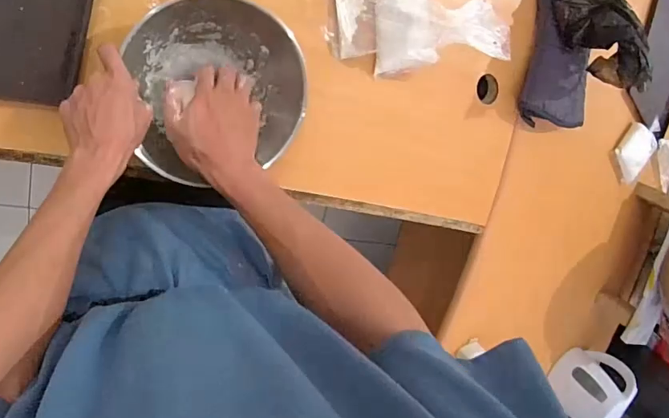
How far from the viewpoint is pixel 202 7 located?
536 millimetres

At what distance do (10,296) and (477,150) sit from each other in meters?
0.707

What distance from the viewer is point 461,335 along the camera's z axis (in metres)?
0.929

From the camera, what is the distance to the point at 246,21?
55.7 cm

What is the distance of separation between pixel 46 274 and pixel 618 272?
1302 millimetres

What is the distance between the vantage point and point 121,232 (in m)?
0.487

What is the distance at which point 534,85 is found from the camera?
30.98 inches

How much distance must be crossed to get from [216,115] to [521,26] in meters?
0.554

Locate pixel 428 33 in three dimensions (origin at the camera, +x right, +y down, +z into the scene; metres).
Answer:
(0.139, -0.233, 0.637)

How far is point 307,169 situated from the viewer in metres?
0.696

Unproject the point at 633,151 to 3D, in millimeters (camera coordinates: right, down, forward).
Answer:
(700, -132, 969)

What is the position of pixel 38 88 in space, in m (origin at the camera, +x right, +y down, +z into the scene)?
(-0.340, -0.150, 0.495)

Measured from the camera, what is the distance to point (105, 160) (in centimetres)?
42.6

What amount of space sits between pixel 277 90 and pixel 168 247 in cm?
24.0

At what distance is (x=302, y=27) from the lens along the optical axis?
62.8cm

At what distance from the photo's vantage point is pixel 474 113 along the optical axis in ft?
2.540
